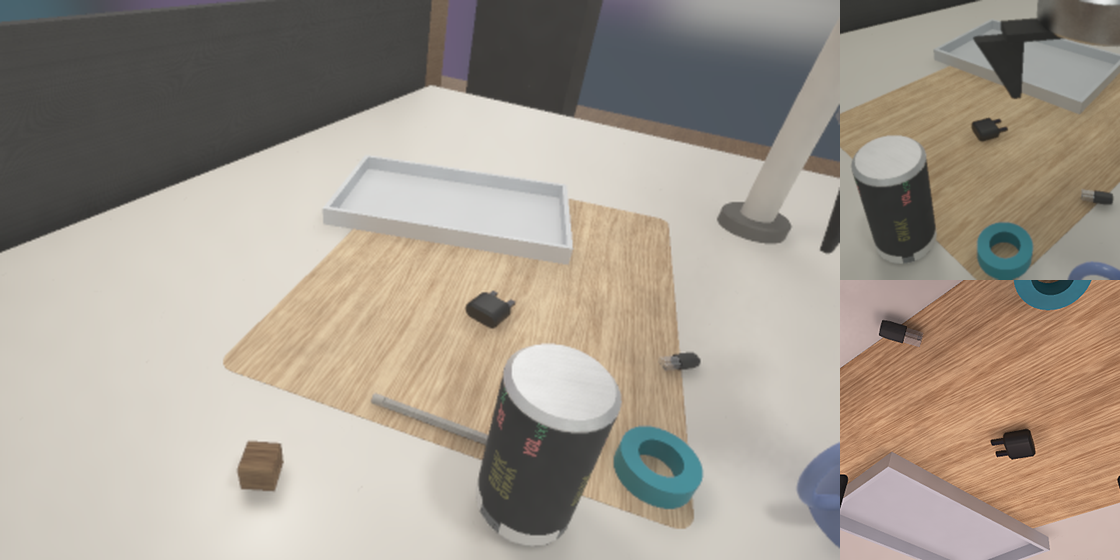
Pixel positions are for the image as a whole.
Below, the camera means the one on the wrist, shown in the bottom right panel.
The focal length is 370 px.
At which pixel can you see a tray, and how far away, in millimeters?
[931,517], 573 millimeters

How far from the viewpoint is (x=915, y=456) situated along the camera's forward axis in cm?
46.6

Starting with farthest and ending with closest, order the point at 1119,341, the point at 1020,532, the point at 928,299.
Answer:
the point at 1020,532
the point at 1119,341
the point at 928,299

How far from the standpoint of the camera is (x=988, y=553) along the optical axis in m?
0.662

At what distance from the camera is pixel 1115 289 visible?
30.0 cm

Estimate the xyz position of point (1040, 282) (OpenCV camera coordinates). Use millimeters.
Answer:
(47, -108, 294)

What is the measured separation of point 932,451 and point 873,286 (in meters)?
0.215

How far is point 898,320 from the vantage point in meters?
0.325

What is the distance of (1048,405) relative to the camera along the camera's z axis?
15.57 inches

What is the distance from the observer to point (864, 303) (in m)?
0.314

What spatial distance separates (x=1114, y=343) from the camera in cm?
33.7

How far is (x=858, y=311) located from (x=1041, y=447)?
25.3 cm

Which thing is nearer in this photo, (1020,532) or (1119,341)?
(1119,341)

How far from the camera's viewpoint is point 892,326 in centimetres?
31.8

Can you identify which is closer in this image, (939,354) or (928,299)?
(928,299)

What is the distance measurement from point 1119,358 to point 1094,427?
0.315 feet

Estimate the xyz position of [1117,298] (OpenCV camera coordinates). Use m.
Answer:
(0.112, -0.099, 0.305)

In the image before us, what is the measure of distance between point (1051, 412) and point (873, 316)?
204 mm

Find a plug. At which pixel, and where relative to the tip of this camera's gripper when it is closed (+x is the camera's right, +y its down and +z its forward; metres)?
(900, 333), offset (-0.069, -0.094, 0.191)
